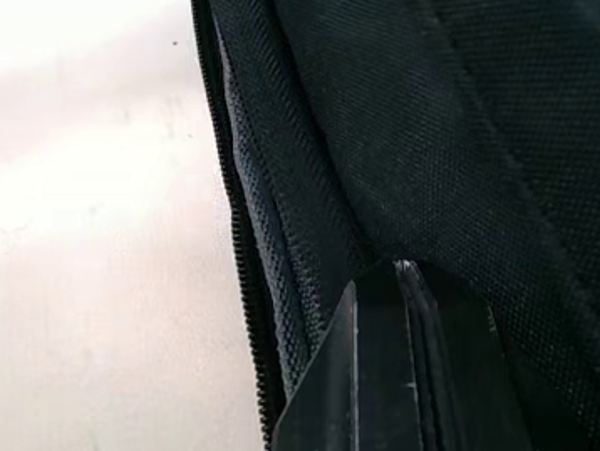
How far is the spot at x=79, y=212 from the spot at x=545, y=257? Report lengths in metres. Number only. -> 0.132
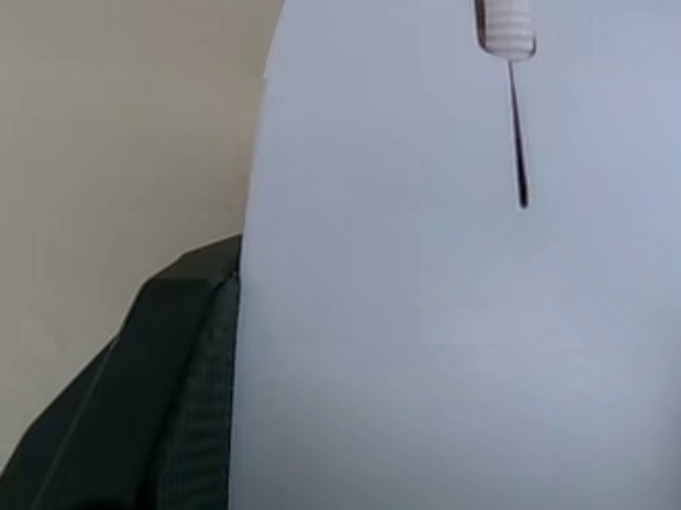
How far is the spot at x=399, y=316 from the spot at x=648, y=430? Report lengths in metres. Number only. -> 0.023
